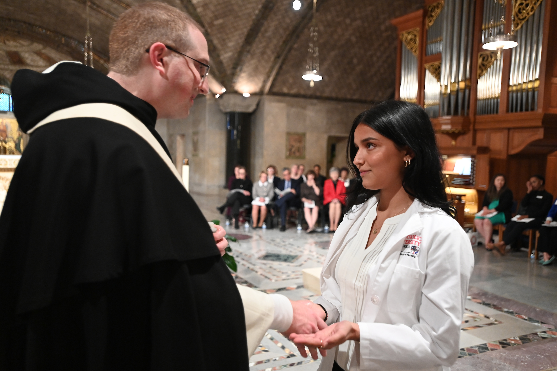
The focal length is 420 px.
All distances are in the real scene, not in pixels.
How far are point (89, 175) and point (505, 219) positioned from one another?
8.00 meters

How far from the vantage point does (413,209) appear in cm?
158

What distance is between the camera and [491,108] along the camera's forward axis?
8469 millimetres

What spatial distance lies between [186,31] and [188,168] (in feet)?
8.00

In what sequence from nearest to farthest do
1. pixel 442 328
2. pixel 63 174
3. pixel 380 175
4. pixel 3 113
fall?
pixel 63 174 → pixel 442 328 → pixel 380 175 → pixel 3 113

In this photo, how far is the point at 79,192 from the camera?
0.99 m

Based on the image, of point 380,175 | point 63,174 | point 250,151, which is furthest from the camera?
point 250,151

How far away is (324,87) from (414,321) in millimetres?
14532

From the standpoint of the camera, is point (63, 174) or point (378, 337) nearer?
point (63, 174)

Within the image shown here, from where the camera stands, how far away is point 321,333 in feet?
4.60

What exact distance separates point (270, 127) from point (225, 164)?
2.42 metres

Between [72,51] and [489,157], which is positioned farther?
[72,51]

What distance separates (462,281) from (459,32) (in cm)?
892

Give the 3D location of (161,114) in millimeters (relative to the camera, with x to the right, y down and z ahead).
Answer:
(-372, -226, 1343)

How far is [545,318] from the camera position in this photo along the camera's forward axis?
420 cm

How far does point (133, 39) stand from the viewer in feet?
4.01

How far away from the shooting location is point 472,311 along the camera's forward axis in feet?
14.4

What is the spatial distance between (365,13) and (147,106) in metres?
12.8

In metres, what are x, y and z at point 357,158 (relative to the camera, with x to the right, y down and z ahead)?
(0.31, -0.11, 1.69)

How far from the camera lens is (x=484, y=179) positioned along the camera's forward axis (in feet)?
27.8

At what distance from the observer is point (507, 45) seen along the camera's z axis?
20.9 ft

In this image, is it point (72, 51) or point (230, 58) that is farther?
point (72, 51)

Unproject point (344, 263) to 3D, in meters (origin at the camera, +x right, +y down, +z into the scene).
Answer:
(0.27, 0.31, 1.69)
